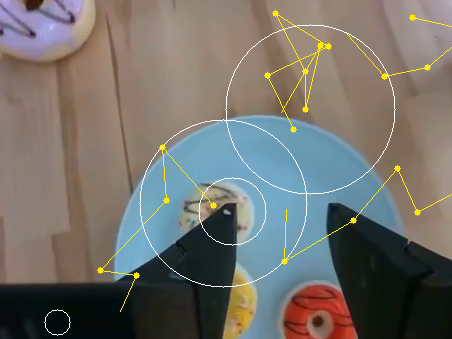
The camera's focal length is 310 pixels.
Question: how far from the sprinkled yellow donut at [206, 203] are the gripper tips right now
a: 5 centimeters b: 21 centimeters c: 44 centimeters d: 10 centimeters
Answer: d

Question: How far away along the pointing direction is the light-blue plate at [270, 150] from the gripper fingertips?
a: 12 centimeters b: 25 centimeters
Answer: a

